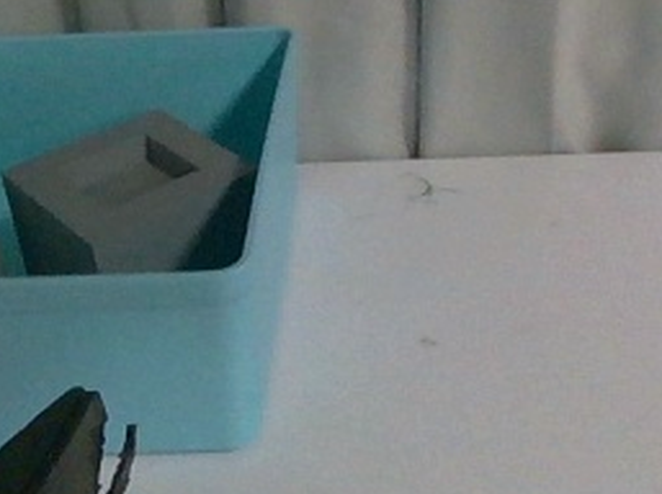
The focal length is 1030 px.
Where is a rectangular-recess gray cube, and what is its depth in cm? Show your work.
Position in the image: (127, 199)
Edges: (20, 247), (241, 161)
Size in pixels = √((241 − 20)² + (247 − 161)²) = 237 px
Physical size ≈ 12.0 cm
Depth = focal length × physical size ÷ size in pixels = 1030 × 12.0 ÷ 237 = 52.2 cm
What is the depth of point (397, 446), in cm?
44.5
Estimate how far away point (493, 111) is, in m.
0.634
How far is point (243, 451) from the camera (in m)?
0.445
